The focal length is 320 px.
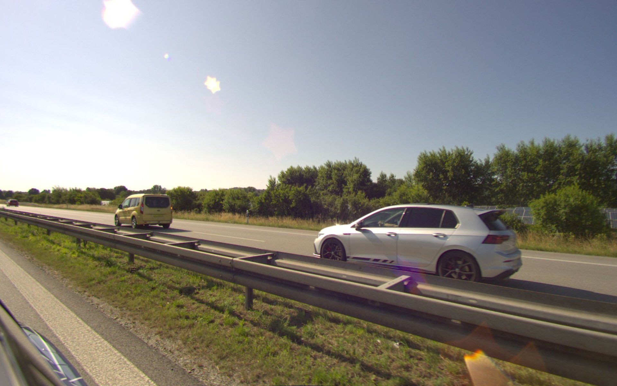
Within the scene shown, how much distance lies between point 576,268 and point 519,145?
229 ft

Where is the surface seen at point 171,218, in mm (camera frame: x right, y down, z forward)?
(-5772, 1124, 13951)

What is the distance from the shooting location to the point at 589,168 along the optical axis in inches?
2120

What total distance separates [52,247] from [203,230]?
827 cm

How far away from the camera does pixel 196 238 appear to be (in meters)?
13.1

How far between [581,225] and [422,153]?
5818 cm

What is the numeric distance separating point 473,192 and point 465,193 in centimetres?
594

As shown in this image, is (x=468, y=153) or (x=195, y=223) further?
(x=468, y=153)

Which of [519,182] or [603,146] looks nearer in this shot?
[603,146]

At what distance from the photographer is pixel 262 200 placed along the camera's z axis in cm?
3579

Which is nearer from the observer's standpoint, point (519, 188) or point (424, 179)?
point (519, 188)

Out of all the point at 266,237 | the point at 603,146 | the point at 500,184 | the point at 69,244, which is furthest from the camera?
the point at 500,184

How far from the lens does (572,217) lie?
18.5 meters

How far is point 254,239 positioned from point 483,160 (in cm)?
7269

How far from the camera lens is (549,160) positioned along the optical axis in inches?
2299

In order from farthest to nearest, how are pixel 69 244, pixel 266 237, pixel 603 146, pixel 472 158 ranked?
pixel 472 158 → pixel 603 146 → pixel 266 237 → pixel 69 244

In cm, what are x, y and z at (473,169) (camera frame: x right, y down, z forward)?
(3986, -521, 7535)

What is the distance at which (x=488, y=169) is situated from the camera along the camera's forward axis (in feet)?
233

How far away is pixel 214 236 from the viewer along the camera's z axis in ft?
45.6

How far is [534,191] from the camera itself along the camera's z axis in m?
62.1

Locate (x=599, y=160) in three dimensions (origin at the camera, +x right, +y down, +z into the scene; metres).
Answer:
(47.42, -4.86, 51.44)

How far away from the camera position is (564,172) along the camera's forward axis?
2171 inches

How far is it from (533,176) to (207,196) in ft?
194
